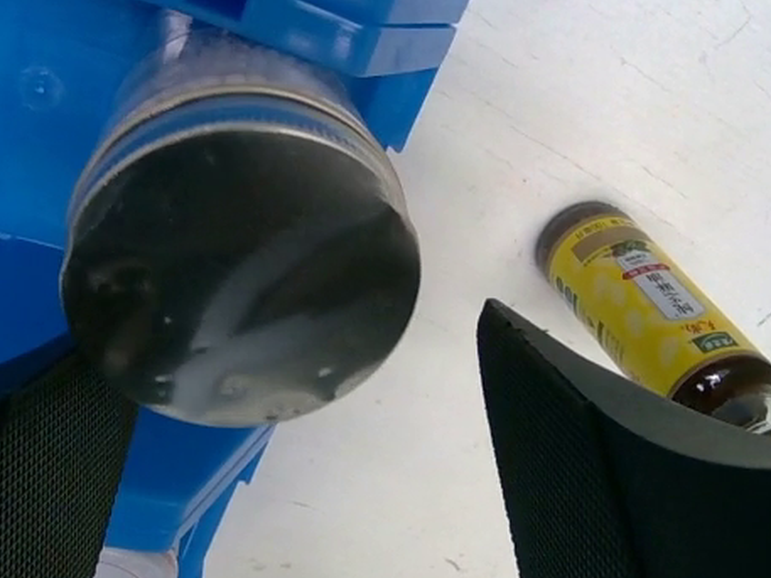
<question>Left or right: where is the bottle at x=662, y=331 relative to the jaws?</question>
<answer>right</answer>
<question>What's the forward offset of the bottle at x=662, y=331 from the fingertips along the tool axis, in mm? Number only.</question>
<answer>32</answer>
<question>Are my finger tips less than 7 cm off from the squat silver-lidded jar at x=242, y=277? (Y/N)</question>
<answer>Y</answer>
